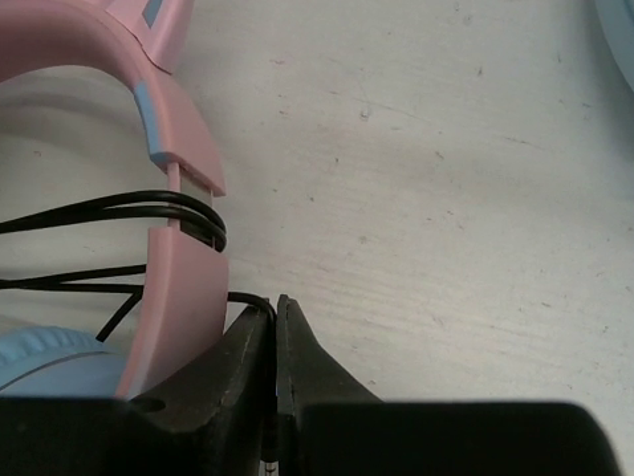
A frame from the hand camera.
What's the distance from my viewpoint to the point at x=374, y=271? roughly 184 millimeters
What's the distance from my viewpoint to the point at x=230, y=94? roughly 201 millimeters
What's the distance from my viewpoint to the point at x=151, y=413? roughly 69 millimeters
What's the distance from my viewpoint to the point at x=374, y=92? roughly 201 millimeters
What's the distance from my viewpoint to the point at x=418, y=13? roughly 209 millimeters
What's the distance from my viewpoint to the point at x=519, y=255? roughly 185 millimeters
